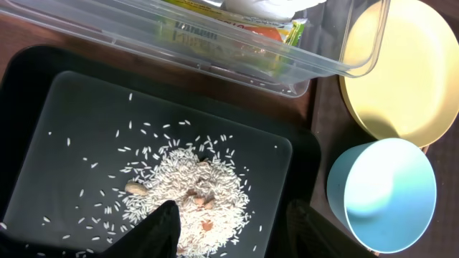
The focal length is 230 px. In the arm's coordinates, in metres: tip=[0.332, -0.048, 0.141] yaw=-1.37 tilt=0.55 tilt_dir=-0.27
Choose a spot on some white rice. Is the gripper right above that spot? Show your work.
White rice: pixel (188, 188)
Spot straight below the gripper: (192, 166)
Error right in the picture ~ -0.003 m
Error up in the picture ~ -0.022 m
Picture right, in the arm's axes = (cos(yaw), sin(yaw)) = (cos(-1.37), sin(-1.37)) = (0.199, -0.980)
Picture up, in the arm's axes = (-sin(yaw), cos(yaw)) = (0.980, 0.199)
Move = error right * picture right + error up * picture up = -0.003 * (0.199, -0.980) + (-0.022) * (0.980, 0.199) = (-0.022, -0.001) m
New position = tip + move = (0.332, -0.048) + (-0.022, -0.001) = (0.310, -0.049) m
Length of the move = sqrt((-0.022)**2 + (-0.001)**2) = 0.022 m
Lined up (within 0.02 m)? 0.022 >= 0.02, so no
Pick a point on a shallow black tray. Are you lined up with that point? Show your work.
Shallow black tray: pixel (57, 93)
Spot straight below the gripper: (192, 166)
Error right in the picture ~ -0.121 m
Error up in the picture ~ 0.068 m
Picture right, in the arm's axes = (cos(yaw), sin(yaw)) = (cos(-1.37), sin(-1.37)) = (0.199, -0.980)
Picture up, in the arm's axes = (-sin(yaw), cos(yaw)) = (0.980, 0.199)
Move = error right * picture right + error up * picture up = -0.121 * (0.199, -0.980) + 0.068 * (0.980, 0.199) = (0.043, 0.132) m
New position = tip + move = (0.332, -0.048) + (0.043, 0.132) = (0.375, 0.084) m
Length of the move = sqrt(0.043**2 + 0.132**2) = 0.139 m
Lined up (within 0.02 m)? 0.139 >= 0.02, so no
